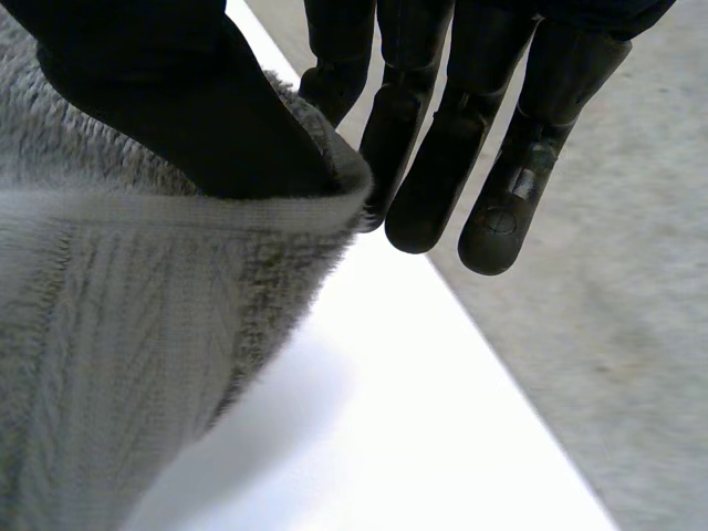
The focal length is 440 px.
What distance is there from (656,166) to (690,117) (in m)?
0.06

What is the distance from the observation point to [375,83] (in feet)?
2.21

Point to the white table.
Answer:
(398, 454)

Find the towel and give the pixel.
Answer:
[112, 366]

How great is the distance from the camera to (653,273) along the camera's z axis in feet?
1.63

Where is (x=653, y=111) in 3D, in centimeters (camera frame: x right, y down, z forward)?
(33.5, -16.6, 47.6)

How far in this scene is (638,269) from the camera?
1.660ft

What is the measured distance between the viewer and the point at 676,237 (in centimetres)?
48.0

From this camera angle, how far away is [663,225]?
0.49m

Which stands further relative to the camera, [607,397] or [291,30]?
[291,30]

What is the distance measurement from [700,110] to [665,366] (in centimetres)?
28.6

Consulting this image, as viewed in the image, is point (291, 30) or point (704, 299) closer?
point (704, 299)

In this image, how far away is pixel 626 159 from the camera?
49.7cm

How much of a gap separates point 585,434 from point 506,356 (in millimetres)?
137

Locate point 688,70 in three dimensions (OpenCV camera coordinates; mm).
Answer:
(356, -202, 454)

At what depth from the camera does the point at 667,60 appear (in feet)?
1.52

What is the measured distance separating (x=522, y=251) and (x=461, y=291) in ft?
0.35

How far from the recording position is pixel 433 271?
2.079 feet
